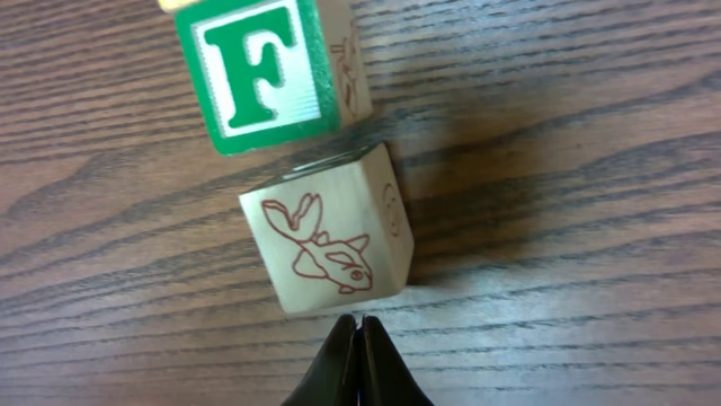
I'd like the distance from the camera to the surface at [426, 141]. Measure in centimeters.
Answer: 9.8 centimeters.
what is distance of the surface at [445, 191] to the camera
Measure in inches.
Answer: 3.9 inches.
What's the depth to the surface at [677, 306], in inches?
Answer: 3.7 inches.
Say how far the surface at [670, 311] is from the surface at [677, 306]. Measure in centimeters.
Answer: 0.2 centimeters.
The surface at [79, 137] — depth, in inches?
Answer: 4.9 inches.
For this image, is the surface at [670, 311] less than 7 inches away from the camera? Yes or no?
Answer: Yes.
